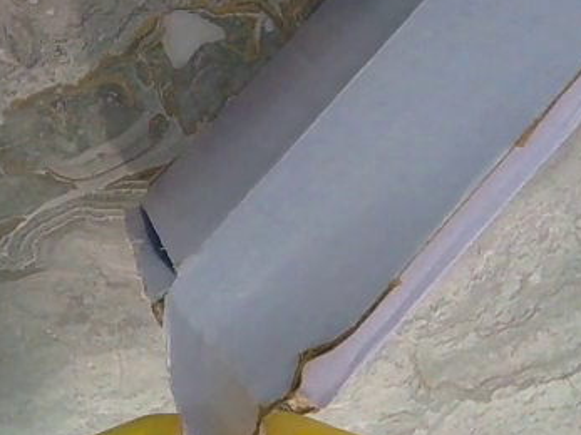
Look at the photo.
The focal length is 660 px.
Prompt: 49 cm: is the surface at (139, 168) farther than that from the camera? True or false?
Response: False

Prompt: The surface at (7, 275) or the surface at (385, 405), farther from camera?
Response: The surface at (385, 405)

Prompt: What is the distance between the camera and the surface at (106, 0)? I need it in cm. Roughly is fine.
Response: 22 cm

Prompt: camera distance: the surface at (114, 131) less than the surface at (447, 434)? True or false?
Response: True

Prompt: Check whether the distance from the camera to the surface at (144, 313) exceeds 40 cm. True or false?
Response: False

